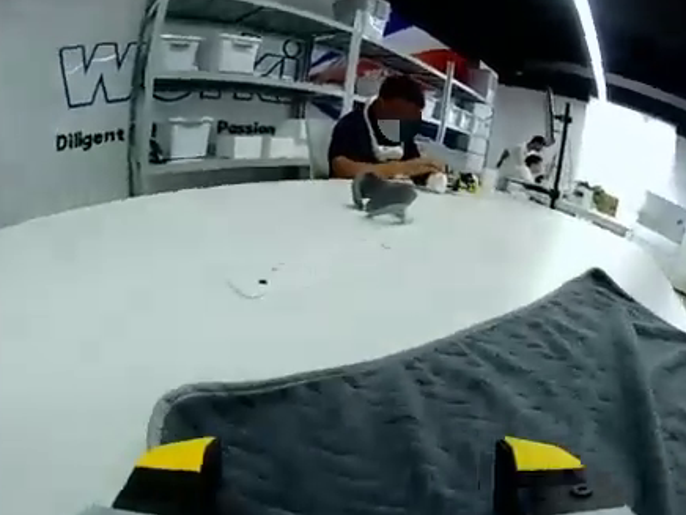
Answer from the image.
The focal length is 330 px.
1. Tell me the distance from the viewpoint to the spot at (213, 159). (Unit: metres) Round it. Just the number.
1.9
2. What depth does the camera see the spot at (263, 51) at (metres)? Round it. Just the number.
2.3
3. Give the depth of the spot at (291, 54) relative to the camera. (Unit: metres) Round it. Just the number.
2.5
4. How much is the distance from the spot at (600, 405) to the spot at (471, 140) (metres)? Round it. Just the number.
5.1
5. State how much farther from the camera the spot at (471, 140) is than the spot at (600, 405). (Unit: metres) Round it. Just the number.
4.4
6. Is the spot at (466, 202) out past 0.5 m from the camera? Return a boolean.
True
